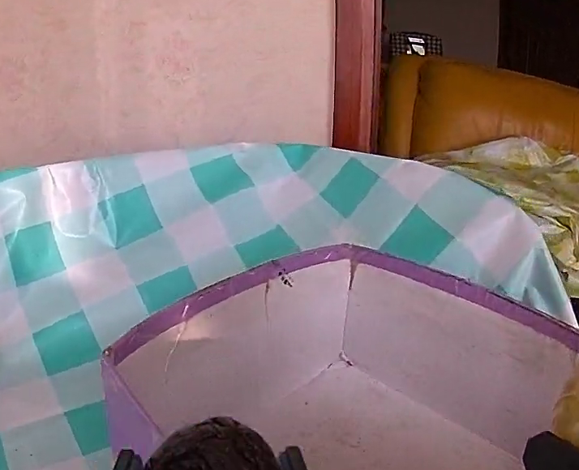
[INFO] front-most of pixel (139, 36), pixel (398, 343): pixel (398, 343)
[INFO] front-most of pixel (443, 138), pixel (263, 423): pixel (263, 423)
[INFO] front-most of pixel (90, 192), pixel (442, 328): pixel (442, 328)
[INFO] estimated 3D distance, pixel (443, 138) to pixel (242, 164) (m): 0.92
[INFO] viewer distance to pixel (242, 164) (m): 0.58
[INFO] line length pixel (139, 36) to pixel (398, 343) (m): 0.69
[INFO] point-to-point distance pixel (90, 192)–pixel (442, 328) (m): 0.37
